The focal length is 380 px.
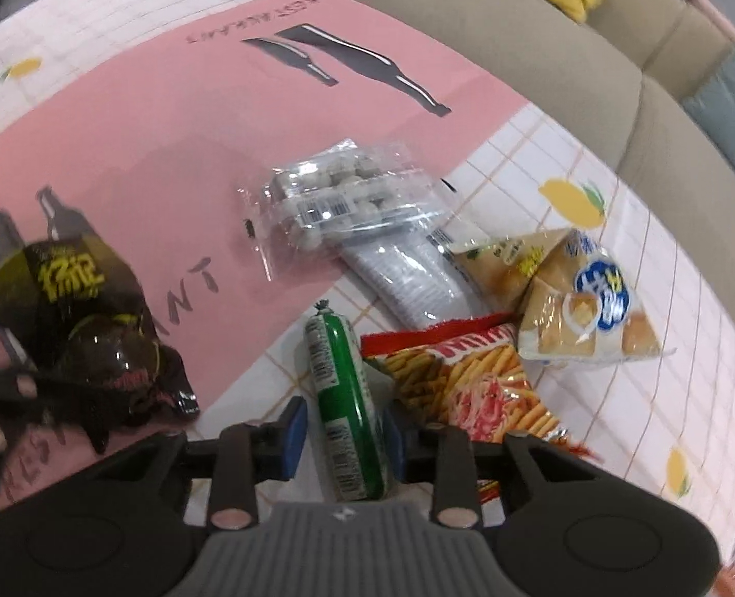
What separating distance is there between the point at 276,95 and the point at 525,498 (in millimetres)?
274

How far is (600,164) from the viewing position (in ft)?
1.039

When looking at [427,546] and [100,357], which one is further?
[100,357]

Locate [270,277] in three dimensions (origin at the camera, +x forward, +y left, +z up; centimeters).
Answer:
(18.5, 4.7, 1.0)

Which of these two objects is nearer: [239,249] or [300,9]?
[239,249]

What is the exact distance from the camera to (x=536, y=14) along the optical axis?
18.14 inches

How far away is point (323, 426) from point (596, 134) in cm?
42.7

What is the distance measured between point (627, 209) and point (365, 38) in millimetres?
291

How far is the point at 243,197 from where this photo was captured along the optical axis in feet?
0.658

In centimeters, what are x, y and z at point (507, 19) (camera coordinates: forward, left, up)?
(41.7, -20.4, 39.8)

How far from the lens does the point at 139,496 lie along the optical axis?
5.3cm

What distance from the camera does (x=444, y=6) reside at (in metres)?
0.391

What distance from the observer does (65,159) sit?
184mm

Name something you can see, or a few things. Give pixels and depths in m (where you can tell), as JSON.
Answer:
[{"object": "grey-white packet", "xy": [403, 278], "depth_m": 0.192}, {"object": "green sausage stick", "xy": [346, 407], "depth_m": 0.147}, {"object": "clear candy bag", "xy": [341, 202]}, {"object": "bread pack", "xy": [584, 303], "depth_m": 0.161}]

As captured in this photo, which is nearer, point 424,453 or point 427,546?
point 427,546

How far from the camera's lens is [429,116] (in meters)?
0.269

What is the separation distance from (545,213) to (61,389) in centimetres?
29.8

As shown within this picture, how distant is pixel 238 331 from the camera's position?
0.559ft
